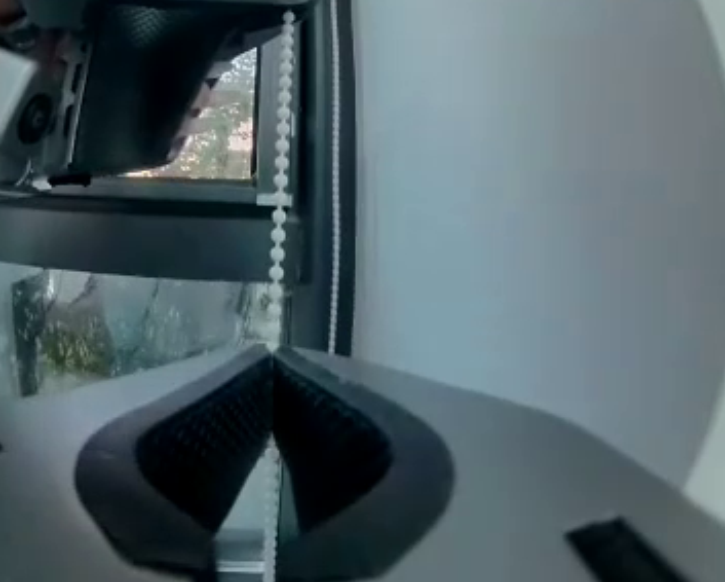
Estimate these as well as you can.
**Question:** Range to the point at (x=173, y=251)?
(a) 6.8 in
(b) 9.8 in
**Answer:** (b)

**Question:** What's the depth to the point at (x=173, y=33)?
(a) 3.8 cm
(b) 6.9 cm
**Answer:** (b)

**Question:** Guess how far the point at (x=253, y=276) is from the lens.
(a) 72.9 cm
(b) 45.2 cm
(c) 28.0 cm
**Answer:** (c)

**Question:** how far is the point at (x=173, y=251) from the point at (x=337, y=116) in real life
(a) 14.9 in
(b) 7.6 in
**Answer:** (b)

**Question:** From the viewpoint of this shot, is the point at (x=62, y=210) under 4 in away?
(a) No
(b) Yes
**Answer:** (a)

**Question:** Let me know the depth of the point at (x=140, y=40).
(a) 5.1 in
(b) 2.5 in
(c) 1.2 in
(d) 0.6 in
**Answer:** (b)

